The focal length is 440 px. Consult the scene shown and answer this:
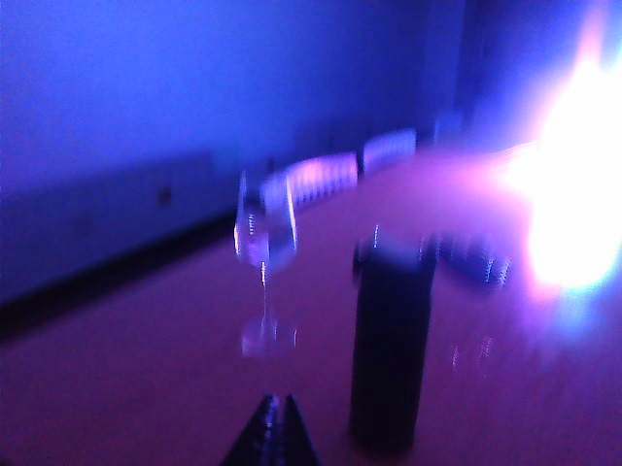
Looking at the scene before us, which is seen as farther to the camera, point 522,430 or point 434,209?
point 434,209

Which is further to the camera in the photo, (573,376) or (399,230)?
(399,230)

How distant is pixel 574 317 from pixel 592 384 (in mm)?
139

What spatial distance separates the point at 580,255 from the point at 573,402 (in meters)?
0.395

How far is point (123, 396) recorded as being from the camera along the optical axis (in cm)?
49.7

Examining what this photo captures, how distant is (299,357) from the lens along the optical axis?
21.49 inches

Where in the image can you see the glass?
(264, 263)

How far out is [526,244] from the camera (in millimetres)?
829

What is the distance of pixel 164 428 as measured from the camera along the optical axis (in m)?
0.450

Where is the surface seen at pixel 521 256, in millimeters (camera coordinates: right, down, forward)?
(361, 44, 782)

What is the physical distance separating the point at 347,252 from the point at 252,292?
0.702ft

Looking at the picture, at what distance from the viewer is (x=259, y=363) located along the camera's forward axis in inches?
21.22

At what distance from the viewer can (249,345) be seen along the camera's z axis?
57.6cm

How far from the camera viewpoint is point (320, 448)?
41.9 cm

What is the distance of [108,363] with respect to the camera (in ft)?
1.815

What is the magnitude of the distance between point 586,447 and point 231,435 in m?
0.334

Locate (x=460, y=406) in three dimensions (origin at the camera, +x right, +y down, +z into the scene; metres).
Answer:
(0.149, 0.182, 0.462)

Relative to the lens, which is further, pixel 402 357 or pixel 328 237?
pixel 328 237

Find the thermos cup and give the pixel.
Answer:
(391, 340)
